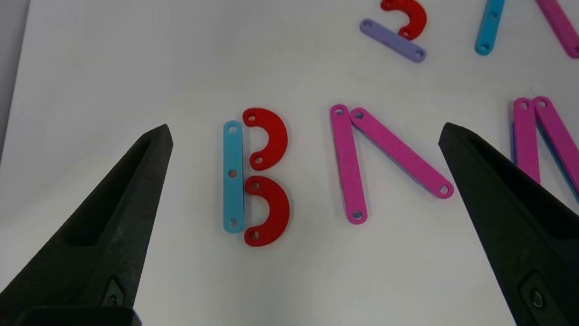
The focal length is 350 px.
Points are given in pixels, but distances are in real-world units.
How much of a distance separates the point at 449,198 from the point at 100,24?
1.557 ft

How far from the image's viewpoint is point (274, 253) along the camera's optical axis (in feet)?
1.12

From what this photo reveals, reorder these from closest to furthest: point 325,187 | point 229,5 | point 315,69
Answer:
point 325,187
point 315,69
point 229,5

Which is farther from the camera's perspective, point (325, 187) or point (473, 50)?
point (473, 50)

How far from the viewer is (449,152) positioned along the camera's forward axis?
0.12 meters

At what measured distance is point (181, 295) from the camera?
333 mm

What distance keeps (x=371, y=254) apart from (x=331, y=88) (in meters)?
0.19

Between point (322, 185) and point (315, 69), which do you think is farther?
point (315, 69)

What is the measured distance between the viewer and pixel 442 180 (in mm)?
349

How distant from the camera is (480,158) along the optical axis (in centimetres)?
9.9

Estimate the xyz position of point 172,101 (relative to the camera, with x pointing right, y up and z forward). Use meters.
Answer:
(-0.138, 0.073, 0.401)

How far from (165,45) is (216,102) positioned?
110 mm

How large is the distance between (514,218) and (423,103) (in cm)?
32.9

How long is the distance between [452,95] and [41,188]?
1.539ft

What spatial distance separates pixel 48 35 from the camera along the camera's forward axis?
442mm

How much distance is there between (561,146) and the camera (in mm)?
357

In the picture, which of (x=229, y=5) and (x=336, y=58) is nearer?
(x=336, y=58)

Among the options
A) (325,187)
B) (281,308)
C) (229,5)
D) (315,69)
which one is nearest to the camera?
(281,308)

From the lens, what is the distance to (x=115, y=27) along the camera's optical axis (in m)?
0.44

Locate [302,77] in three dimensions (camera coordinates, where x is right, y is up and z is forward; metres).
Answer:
(0.015, 0.100, 0.403)

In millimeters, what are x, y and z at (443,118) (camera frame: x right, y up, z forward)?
(170, 49, 382)

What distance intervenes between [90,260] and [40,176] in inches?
15.31

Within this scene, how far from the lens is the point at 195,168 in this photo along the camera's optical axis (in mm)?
373
